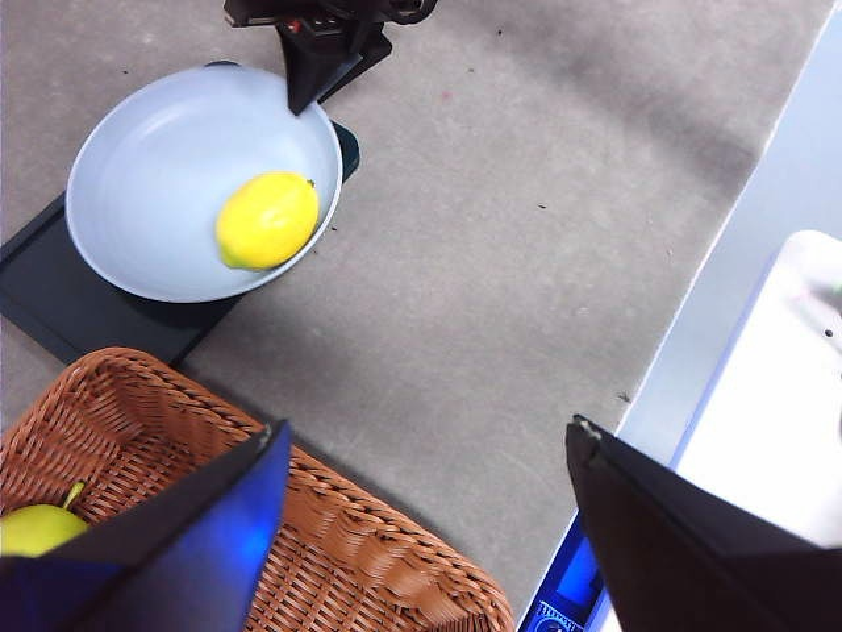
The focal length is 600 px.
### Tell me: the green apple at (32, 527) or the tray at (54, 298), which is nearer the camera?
the green apple

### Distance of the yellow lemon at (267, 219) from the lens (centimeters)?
40.6cm

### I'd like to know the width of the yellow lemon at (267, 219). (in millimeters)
74mm

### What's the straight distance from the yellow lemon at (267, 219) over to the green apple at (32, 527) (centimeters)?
22.2cm

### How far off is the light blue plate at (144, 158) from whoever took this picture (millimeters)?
479mm

